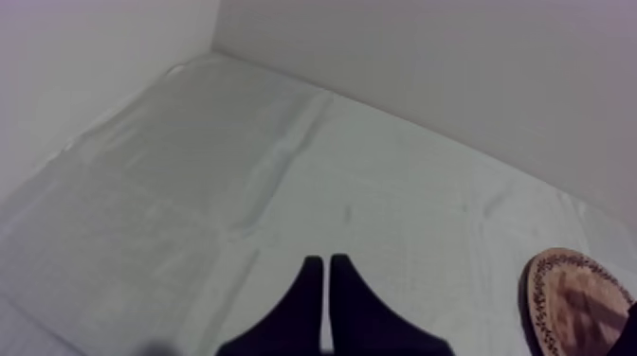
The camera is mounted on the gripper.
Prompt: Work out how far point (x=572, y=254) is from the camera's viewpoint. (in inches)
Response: 16.6 inches or so.

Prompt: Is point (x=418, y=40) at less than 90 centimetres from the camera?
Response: Yes.

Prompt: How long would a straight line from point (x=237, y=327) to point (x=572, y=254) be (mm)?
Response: roughly 451 millimetres

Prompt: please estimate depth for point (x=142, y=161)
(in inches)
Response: Depth: 15.6 inches.

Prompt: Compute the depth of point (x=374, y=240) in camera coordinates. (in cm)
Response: Estimated at 38.2 centimetres.

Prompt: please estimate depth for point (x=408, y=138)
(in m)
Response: Roughly 0.558 metres.

